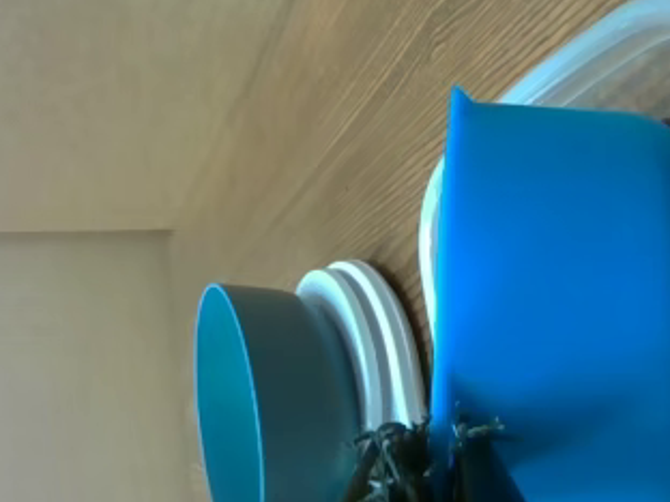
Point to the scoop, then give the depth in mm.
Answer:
[585,318], 96 mm

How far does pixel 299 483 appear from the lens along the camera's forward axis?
0.384 m

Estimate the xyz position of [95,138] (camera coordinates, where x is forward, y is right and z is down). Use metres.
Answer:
(0.862, -0.274, -0.134)

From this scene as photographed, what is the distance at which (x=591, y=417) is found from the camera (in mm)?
95

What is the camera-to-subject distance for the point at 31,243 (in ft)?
3.874

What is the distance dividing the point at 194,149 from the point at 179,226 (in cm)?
23.8

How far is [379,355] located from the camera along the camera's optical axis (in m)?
0.411

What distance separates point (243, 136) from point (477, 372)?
2.262ft

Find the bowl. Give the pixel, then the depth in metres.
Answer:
(273, 415), 0.375 metres

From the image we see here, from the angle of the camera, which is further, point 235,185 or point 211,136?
point 211,136

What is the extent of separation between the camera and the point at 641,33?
0.516 feet

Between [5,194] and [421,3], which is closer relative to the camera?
[421,3]

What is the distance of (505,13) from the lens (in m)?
0.319

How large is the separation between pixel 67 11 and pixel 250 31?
15.2cm

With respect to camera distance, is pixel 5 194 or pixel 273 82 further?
pixel 5 194

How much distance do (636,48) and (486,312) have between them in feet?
0.344

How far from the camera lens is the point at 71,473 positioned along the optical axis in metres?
1.171

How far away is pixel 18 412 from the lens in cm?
115.3

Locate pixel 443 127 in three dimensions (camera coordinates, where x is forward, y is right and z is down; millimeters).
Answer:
(378, 60, -68)
